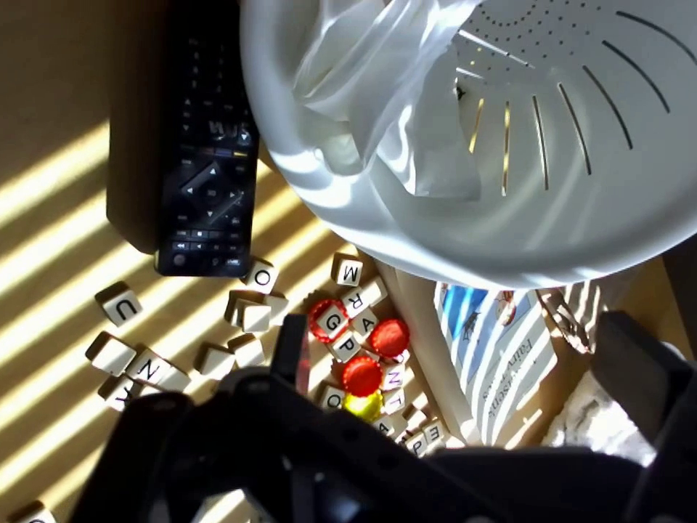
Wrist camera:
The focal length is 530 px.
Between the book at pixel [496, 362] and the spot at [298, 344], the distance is 36.3 cm.
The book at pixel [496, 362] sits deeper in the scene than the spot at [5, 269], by 17.0 cm.
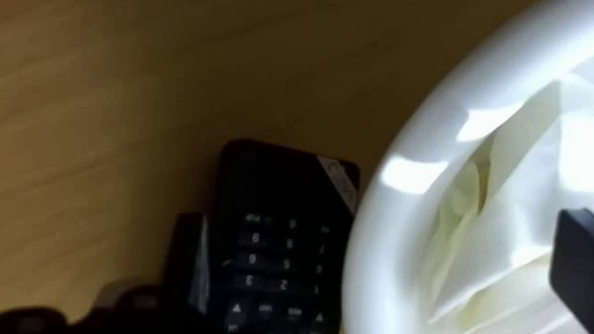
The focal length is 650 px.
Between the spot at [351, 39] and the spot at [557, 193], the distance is 11.8 cm.
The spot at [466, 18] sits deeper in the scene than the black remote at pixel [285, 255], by 7.3 cm.
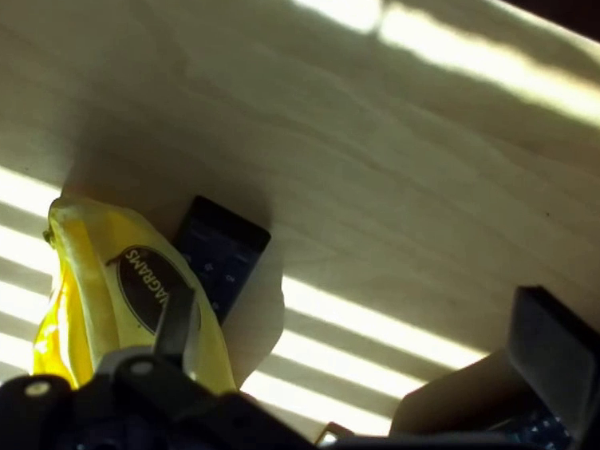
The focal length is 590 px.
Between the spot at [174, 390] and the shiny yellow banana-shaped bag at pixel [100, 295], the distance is 14.3 cm.
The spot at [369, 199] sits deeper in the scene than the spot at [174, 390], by 21.1 cm.
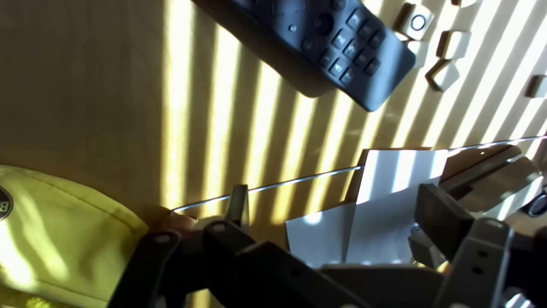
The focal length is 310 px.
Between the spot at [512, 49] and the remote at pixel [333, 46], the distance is 16.6 cm.
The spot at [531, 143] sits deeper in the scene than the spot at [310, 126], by 6.5 cm.
